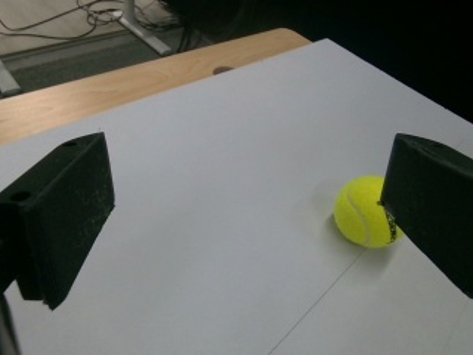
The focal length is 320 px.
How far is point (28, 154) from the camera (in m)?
0.312
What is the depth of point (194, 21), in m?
2.023
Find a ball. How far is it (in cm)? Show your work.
Pixel: (364, 212)
Edges: (351, 179), (375, 247)
Apparent size = √((375 - 351)² + (247 - 179)²) = 72 px
Physical size ≈ 6.4 cm
Distance from the camera = focal length × physical size / apparent size = 320 × 6.4 / 72 = 28.4 cm
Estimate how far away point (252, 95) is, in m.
0.451
